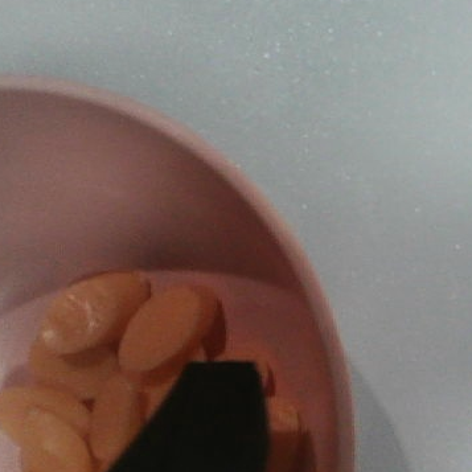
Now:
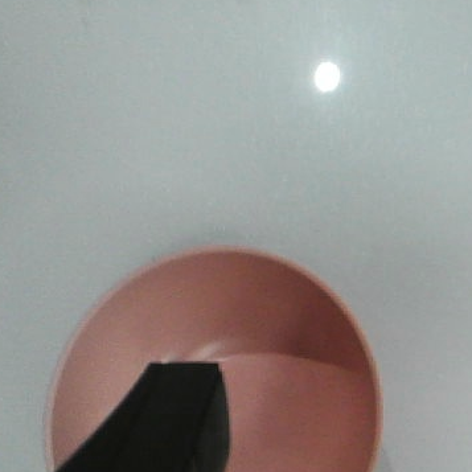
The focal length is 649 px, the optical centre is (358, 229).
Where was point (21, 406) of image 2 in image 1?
out of view
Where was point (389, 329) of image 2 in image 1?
[341, 168]
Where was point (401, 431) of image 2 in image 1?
[385, 343]
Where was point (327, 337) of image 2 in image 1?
[201, 197]
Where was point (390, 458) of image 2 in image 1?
[371, 391]
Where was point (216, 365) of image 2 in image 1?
on the gripper
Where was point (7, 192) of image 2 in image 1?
out of view
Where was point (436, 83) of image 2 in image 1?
out of view
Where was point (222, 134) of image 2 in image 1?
out of view
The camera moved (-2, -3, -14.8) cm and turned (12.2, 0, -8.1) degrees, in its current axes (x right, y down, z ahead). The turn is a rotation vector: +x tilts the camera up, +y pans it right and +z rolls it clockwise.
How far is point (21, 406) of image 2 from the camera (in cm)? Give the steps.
Same point in image 1: out of view, so can't triangulate
Depth by eye ≈ 31.7 cm
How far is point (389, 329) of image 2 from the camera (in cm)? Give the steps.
Same point in image 1: (341, 168)
Lens distortion: small
Corrected for the turn = (341, 168) rotated by (-12.2, 0, 8.1) degrees = (340, 304)
Disparity in x = 340 - 389 = -49 px
Pixels from centre = 340 - 358 = -18 px
Depth = (focal length * move right - pixels from centre * move ahead) / disparity = (649 * (-2) - (-18) * (-14.8)) / (-49) = (-1298 - 266.4) / (-49) = -1564.4 / (-49) = 31.9 cm
